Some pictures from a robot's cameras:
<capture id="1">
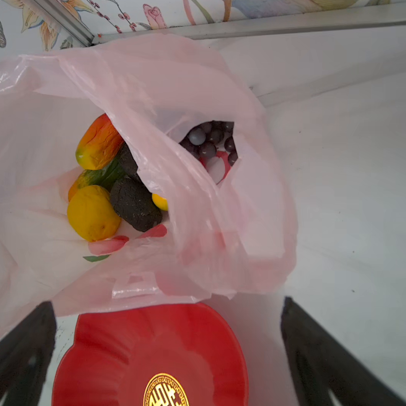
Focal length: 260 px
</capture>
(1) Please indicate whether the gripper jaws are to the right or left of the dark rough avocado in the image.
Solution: Right
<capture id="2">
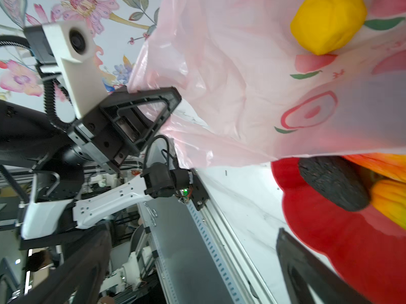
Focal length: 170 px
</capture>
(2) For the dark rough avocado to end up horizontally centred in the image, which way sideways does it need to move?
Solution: Left
